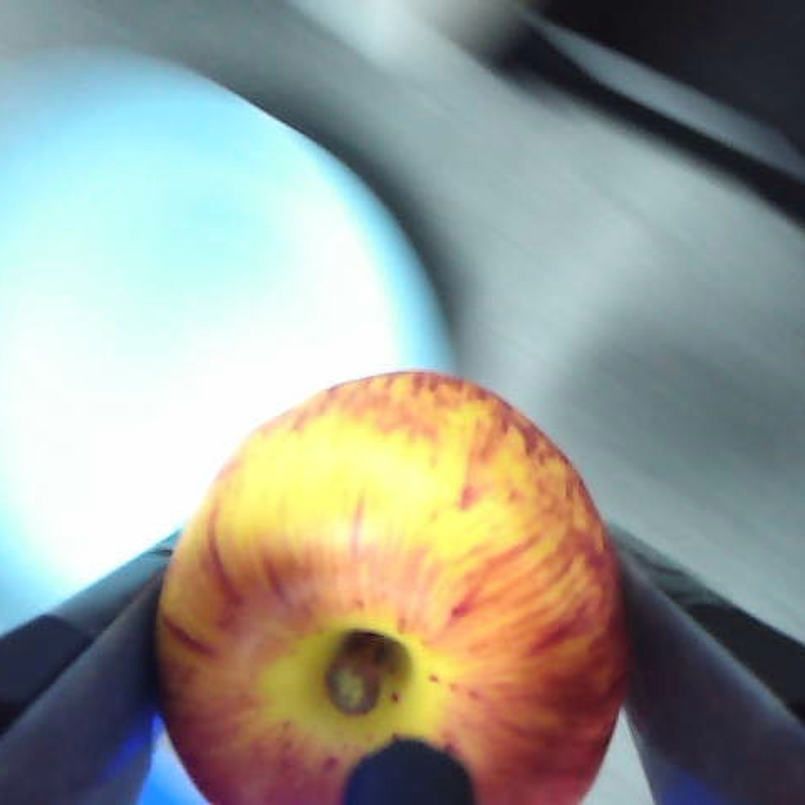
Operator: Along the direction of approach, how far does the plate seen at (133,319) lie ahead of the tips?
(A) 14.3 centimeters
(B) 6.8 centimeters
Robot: A
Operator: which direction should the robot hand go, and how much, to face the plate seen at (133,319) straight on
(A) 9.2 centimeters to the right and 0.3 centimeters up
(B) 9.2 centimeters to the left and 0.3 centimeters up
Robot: B
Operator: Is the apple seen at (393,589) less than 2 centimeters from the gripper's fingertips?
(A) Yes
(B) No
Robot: B
